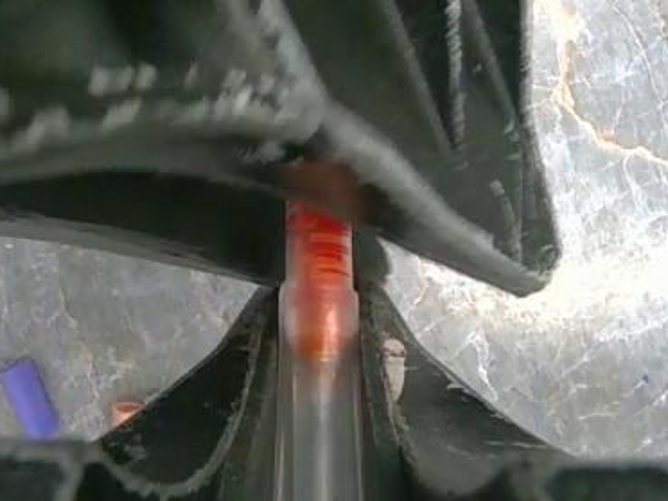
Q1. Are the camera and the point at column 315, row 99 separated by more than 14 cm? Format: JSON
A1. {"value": false}

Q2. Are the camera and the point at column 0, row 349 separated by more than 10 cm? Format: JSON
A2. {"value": true}

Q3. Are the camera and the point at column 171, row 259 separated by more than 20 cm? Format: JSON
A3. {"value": false}

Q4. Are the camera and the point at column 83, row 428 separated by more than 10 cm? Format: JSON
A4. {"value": true}

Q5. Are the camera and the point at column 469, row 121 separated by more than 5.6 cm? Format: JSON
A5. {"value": true}

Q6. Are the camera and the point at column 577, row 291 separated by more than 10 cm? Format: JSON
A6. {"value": true}

